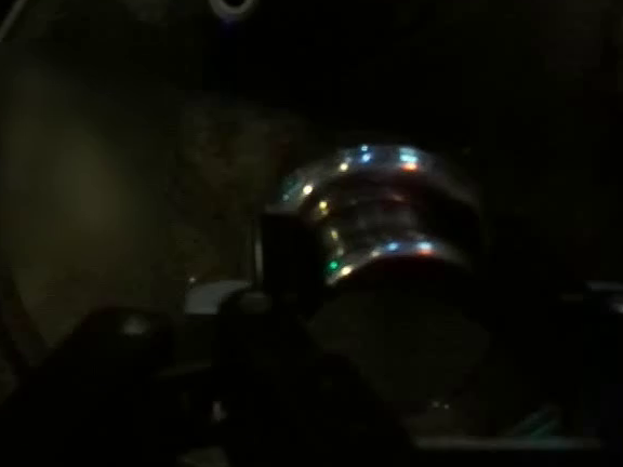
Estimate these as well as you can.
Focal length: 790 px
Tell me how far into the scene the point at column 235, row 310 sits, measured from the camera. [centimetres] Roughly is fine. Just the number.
12

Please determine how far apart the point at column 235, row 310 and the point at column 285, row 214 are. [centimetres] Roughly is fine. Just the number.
4

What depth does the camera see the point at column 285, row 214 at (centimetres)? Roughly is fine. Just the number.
16

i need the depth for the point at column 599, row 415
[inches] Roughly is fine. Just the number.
4

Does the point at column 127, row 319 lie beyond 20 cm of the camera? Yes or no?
no

